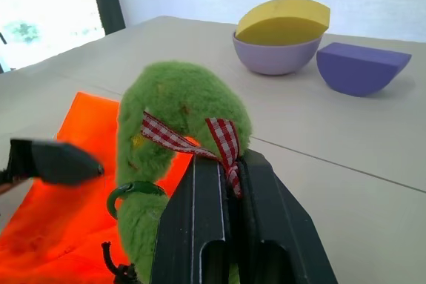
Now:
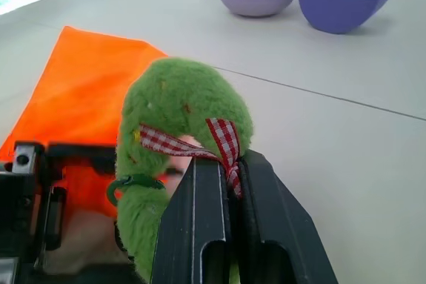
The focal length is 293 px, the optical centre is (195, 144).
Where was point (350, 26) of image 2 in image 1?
[370, 90]
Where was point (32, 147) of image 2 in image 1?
moved
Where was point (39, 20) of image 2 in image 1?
[64, 71]
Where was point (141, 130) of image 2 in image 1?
moved
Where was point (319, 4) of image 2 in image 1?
[337, 67]
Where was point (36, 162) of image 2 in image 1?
moved
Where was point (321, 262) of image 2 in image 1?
on the gripper
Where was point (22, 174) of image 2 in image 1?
moved
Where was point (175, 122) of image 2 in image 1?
moved
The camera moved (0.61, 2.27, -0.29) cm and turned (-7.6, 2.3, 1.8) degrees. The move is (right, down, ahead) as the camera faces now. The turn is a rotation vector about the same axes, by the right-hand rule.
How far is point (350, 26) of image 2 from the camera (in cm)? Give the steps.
Match in image 1: (370, 90)
Lens distortion: small
With the camera's turn undone = (370, 90) rotated by (7.6, -2.3, -1.8) degrees = (358, 45)
Disparity in y = 45 − 26 = 19 px
Pixels from centre = 45 − 144 = -99 px
Depth = (focal length × move down − pixels from centre × move ahead) ÷ disparity = (293 × 2.27 − (-99) × (-0.29)) ÷ 19 = (665.11 − 28.71) ÷ 19 = 636.4 ÷ 19 = 33.5 cm
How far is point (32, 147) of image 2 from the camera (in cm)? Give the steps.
Match in image 1: it moved, so can't triangulate
Estimated depth ≈ 15.4 cm
